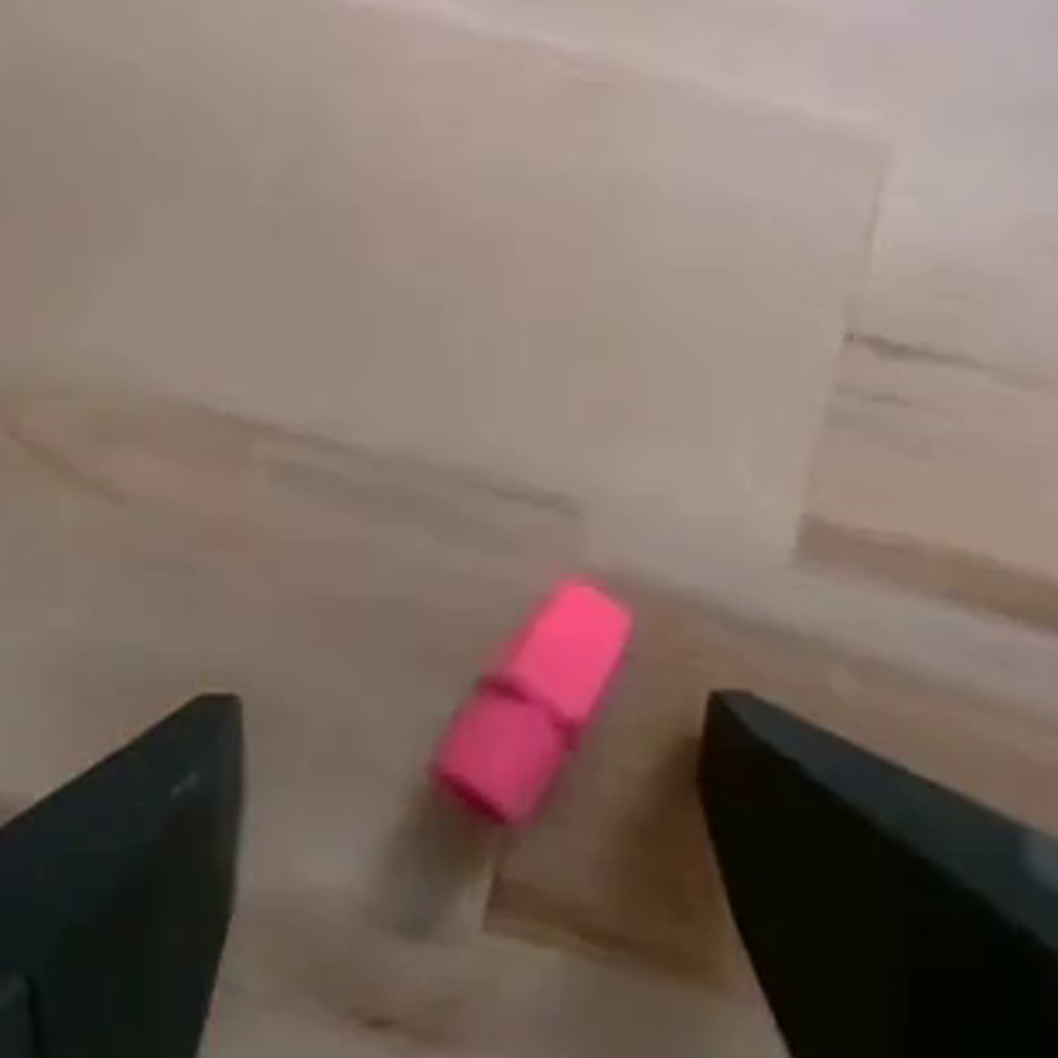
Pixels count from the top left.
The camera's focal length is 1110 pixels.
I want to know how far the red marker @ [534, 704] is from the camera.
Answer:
Depth: 0.11m.
